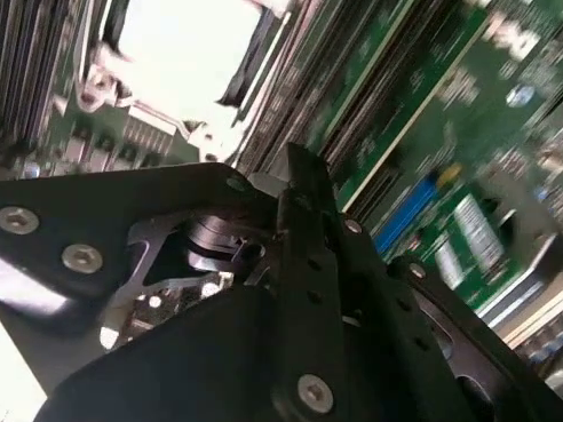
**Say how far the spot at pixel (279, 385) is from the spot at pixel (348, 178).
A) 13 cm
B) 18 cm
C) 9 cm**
A

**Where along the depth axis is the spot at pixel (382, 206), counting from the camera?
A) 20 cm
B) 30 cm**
A

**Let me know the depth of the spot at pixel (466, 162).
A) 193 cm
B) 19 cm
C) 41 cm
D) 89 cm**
B

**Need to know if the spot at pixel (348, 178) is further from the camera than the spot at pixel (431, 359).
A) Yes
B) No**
A

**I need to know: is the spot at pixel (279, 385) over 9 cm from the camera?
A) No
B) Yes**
A

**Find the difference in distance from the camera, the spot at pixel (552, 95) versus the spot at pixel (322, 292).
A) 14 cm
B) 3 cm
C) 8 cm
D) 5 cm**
C

